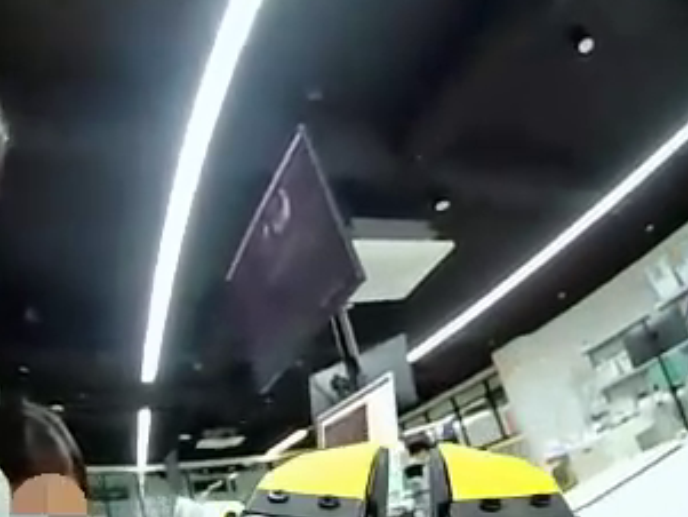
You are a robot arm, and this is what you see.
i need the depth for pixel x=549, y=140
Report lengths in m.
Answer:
About 3.337 meters from the camera.
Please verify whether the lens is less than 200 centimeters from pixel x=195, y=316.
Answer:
No
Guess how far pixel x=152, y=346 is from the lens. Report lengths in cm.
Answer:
Maybe 434.0 centimeters.
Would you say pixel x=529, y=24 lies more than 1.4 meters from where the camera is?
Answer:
Yes
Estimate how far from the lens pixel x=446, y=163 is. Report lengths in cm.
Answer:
About 338.0 centimeters from the camera.
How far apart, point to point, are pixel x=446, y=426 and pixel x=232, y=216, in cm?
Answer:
approx 336.7 centimeters
